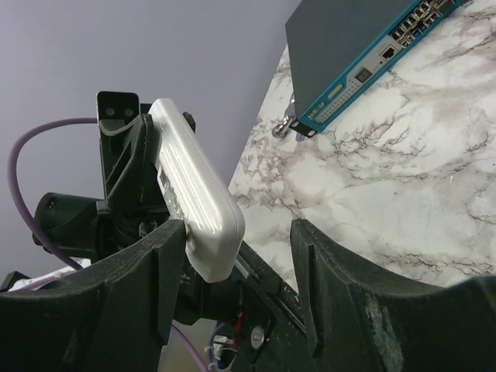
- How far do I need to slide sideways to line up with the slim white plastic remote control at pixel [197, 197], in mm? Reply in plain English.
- With respect to the gripper tips, the lateral displacement of the slim white plastic remote control at pixel [197, 197] is 20 millimetres left.
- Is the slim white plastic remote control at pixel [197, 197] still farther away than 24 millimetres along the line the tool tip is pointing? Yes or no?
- No.
